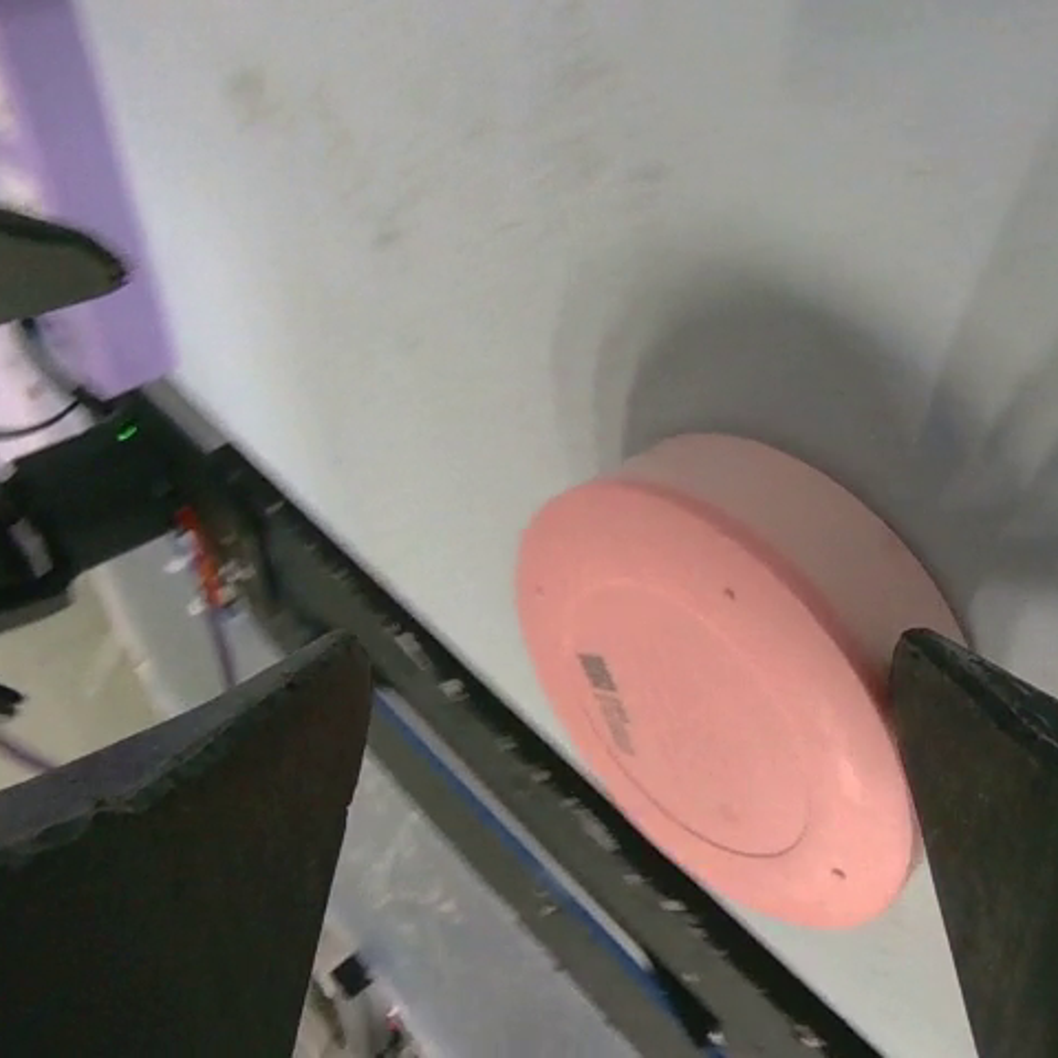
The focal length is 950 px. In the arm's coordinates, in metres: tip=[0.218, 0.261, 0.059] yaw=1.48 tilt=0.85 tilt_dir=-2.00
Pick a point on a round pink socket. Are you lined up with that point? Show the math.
Round pink socket: pixel (724, 589)
Where the gripper would land, going straight down: (717, 585)
Gap right in the image ≈ 0.001 m
Gap up in the image ≈ 0.000 m
Image right, in the arm's axes = (cos(yaw), sin(yaw)) = (cos(1.48), sin(1.48)) = (0.091, 0.996)
Image up, in the arm's axes = (-sin(yaw), cos(yaw)) = (-0.996, 0.091)
Move = gap right * image right + gap up * image up = 0.001 * (0.091, 0.996) + 0.000 * (-0.996, 0.091) = (0.000, 0.001) m
Target = tip + move = (0.218, 0.261) + (0.000, 0.001) = (0.218, 0.262) m
Length of the move = sqrt(0.000^2 + 0.001^2) = 0.001 m
Lined up (within 0.02 m)? 0.001 < 0.02, so yes
